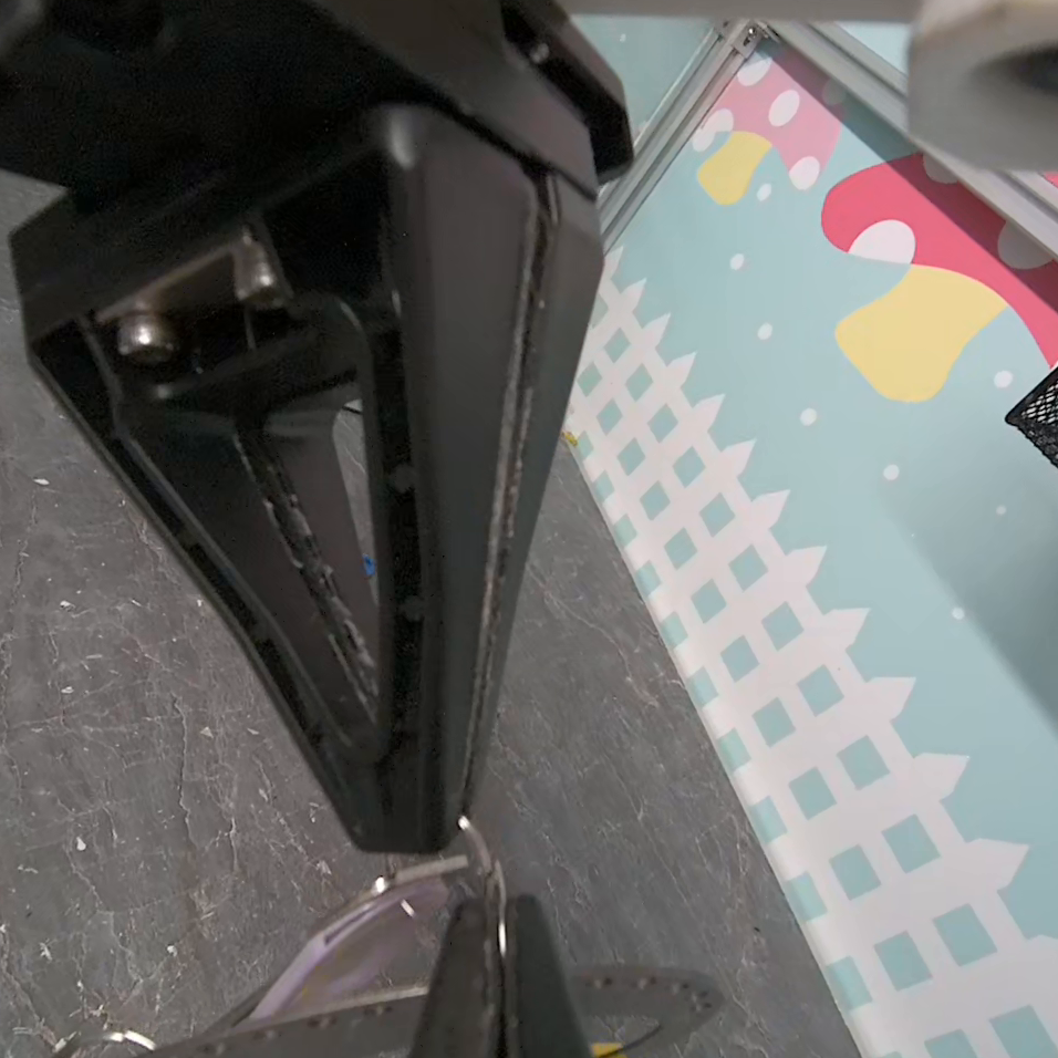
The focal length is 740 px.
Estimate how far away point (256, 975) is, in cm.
33.0
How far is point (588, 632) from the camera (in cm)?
63.6
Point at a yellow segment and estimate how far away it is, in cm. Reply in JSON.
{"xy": [906, 340], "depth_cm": 60.5}
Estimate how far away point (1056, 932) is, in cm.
47.7
